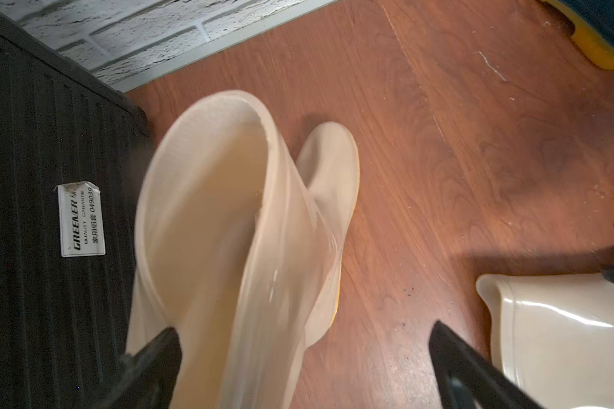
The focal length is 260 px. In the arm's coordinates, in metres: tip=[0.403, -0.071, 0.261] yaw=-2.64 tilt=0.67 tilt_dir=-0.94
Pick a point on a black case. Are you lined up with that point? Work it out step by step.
Black case: pixel (43, 128)
Where the gripper would land if it went straight down: (327, 267)
Offset right in the picture ≈ -0.235 m
Offset up in the picture ≈ 0.122 m
Picture right, in the arm's axes = (cos(yaw), sin(yaw)) = (cos(-2.64), sin(-2.64)) = (-0.877, -0.481)
Picture up, in the arm's axes = (-sin(yaw), cos(yaw)) = (0.481, -0.877)
Move = offset right · picture right + offset up · picture up = -0.235 · (-0.877, -0.481) + 0.122 · (0.481, -0.877) = (0.265, 0.006) m
Target = tip + move = (0.403, -0.071) + (0.265, 0.006) = (0.668, -0.065) m
Distance to move = √(0.265² + 0.006²) = 0.265 m
Lined up (within 0.02 m)? 0.265 ≥ 0.02, so no
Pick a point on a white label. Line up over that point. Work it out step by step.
White label: pixel (78, 196)
Where the gripper would land if it went straight down: (327, 267)
Offset right in the picture ≈ -0.221 m
Offset up in the picture ≈ 0.071 m
Picture right, in the arm's axes = (cos(yaw), sin(yaw)) = (cos(-2.64), sin(-2.64)) = (-0.877, -0.481)
Picture up, in the arm's axes = (-sin(yaw), cos(yaw)) = (0.481, -0.877)
Move = offset right · picture right + offset up · picture up = -0.221 · (-0.877, -0.481) + 0.071 · (0.481, -0.877) = (0.228, 0.044) m
Target = tip + move = (0.403, -0.071) + (0.228, 0.044) = (0.631, -0.027) m
Distance to move = √(0.228² + 0.044²) = 0.232 m
Already lined up (within 0.02 m)? 0.232 ≥ 0.02, so no
